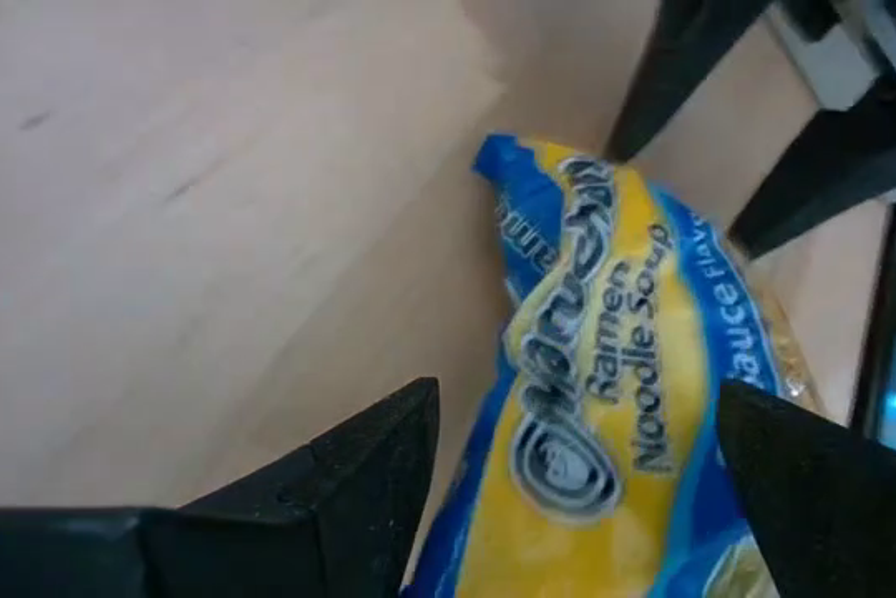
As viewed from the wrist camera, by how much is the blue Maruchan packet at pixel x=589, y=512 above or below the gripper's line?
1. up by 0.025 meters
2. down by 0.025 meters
2. down by 0.025 meters
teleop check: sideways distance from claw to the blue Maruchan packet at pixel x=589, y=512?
Right by 0.003 meters.
